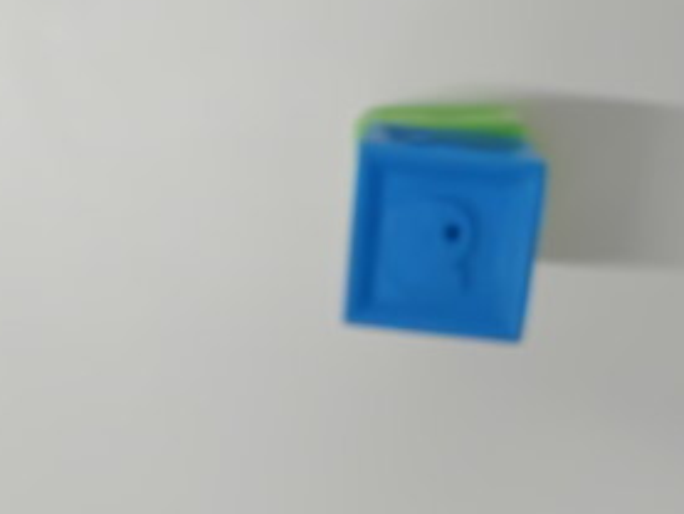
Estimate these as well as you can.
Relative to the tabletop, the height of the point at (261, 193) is 0.0 cm.
